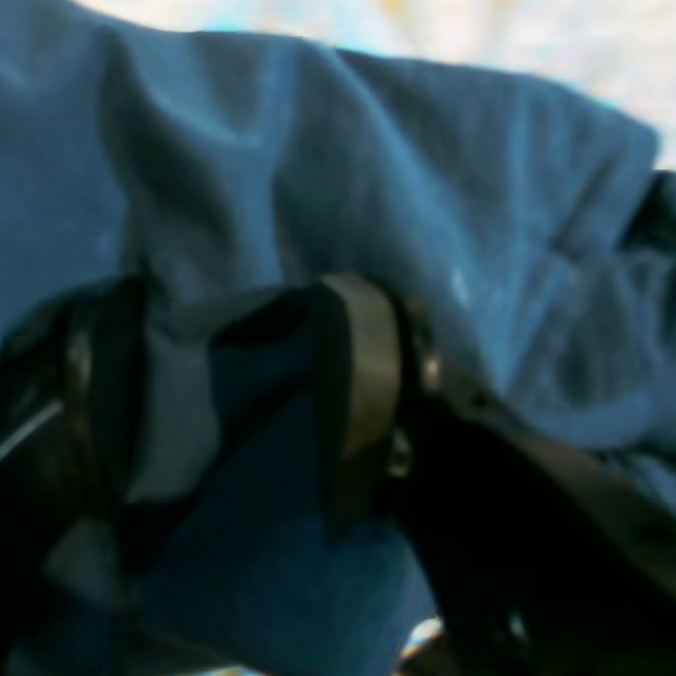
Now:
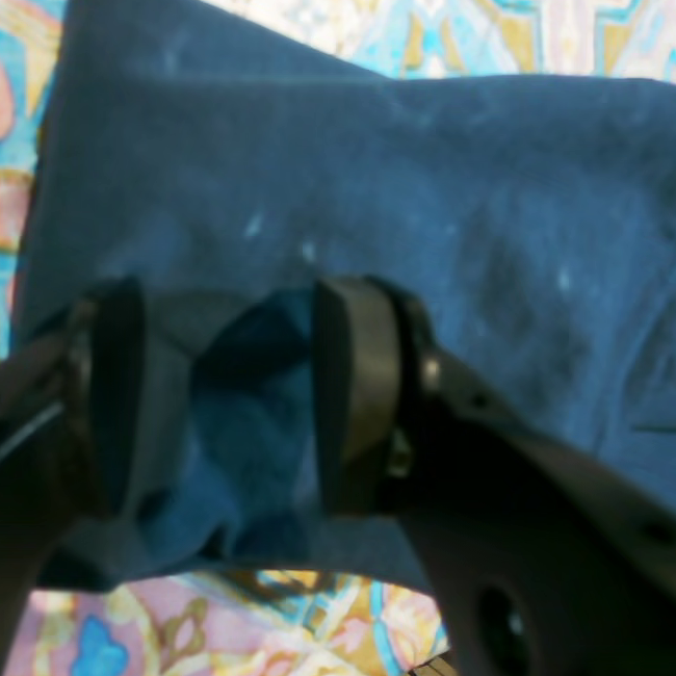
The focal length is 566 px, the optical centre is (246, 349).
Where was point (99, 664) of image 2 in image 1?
out of view
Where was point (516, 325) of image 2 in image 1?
hidden
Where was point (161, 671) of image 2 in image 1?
out of view
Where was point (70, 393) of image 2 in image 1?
on the gripper
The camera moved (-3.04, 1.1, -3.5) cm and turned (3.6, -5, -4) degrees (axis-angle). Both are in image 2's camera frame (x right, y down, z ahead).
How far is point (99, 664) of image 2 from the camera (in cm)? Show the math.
Same point in image 1: out of view, so can't triangulate
Depth by eye ≈ 13.8 cm
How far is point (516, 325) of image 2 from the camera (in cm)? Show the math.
Same point in image 1: hidden, so can't triangulate
Depth by eye ≈ 16.8 cm
